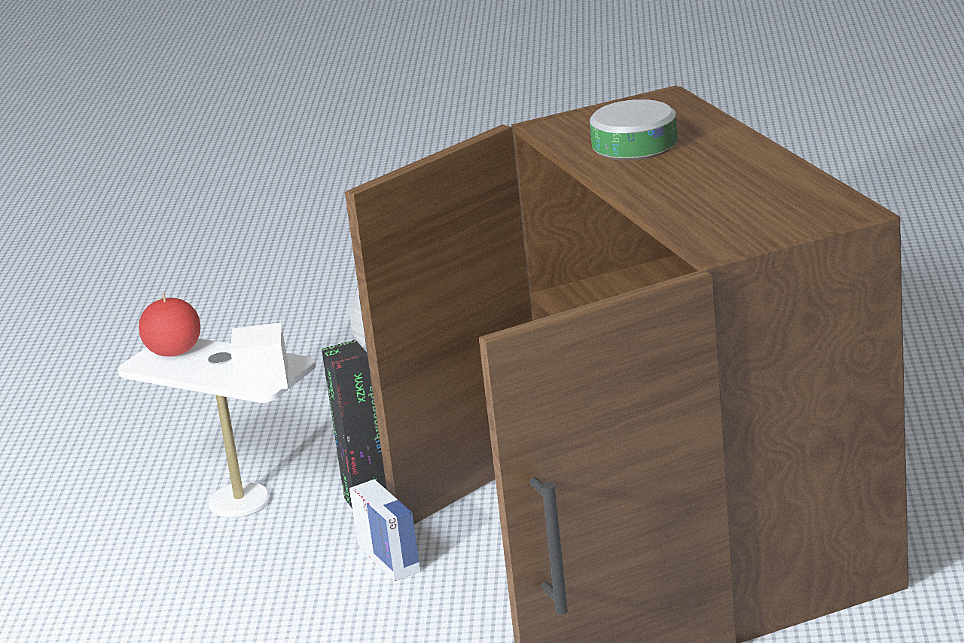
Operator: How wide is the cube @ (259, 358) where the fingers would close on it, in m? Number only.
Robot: 0.06
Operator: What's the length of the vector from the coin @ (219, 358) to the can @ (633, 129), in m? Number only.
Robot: 0.53
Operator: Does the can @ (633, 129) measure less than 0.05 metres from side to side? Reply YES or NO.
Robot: NO
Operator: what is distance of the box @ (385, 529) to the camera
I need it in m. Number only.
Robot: 2.15
